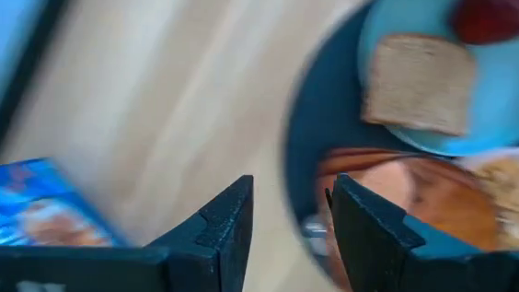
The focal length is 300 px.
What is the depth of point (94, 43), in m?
0.31
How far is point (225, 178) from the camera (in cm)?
31.7
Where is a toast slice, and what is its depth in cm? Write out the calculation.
Pixel: (421, 75)
Edge pixels: (414, 128), (429, 36)
Span in pixels = √((429 - 414)² + (128 - 36)²) = 93 px
Actual span ≈ 8.8 cm
Depth = focal length × actual span / span in pixels = 300 × 8.8 / 93 = 28.4 cm
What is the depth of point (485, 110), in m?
0.29
